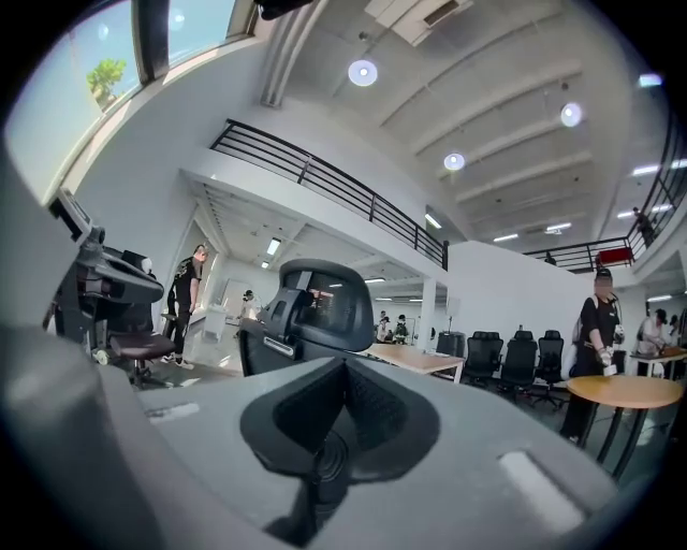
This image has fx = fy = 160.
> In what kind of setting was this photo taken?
It was taken inside a large, bright indoor hall with white walls and an upper level.
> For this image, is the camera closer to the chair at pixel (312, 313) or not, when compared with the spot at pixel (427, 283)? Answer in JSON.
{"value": true}
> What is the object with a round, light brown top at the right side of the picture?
A round table
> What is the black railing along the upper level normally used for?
Preventing people from falling
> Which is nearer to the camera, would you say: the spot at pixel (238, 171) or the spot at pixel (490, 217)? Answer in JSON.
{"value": "spot at pixel (238, 171)"}
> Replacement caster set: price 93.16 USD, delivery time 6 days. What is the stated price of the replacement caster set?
93.16 USD
